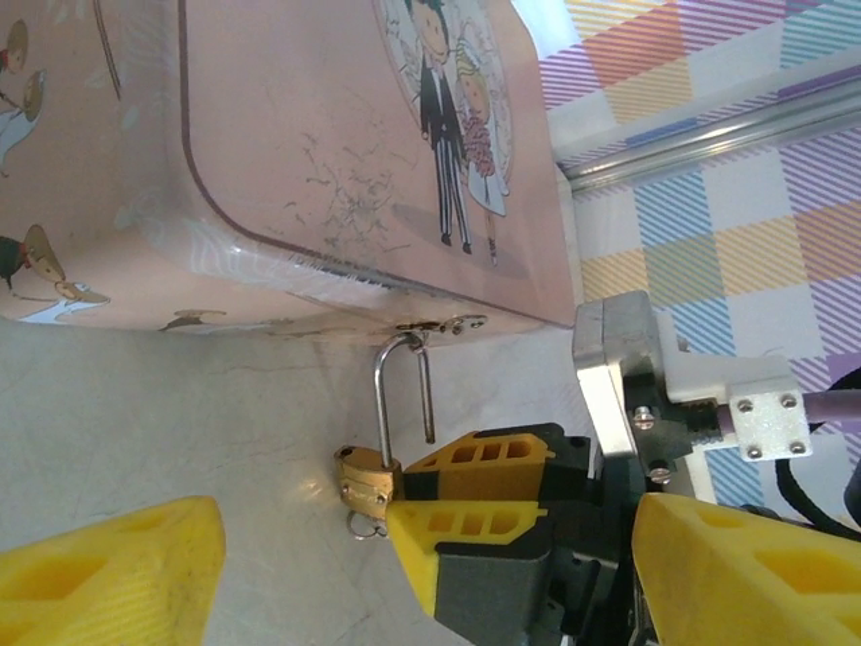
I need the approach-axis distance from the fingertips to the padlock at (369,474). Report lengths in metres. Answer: 0.096
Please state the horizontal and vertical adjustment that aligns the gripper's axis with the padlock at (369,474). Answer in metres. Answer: left by 0.022 / down by 0.074
